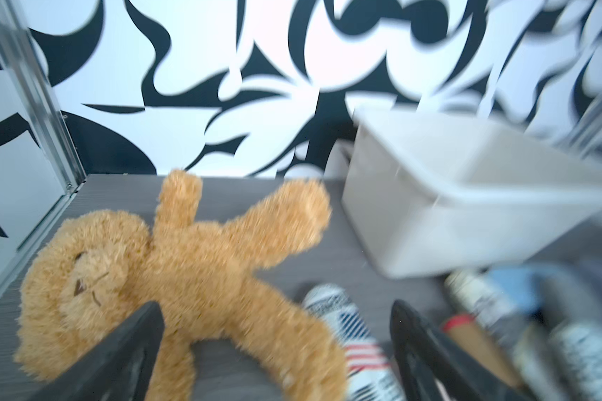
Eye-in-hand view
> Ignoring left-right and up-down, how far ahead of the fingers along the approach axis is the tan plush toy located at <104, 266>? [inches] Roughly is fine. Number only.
3
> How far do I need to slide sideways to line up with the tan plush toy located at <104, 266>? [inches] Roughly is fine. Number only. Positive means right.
-6
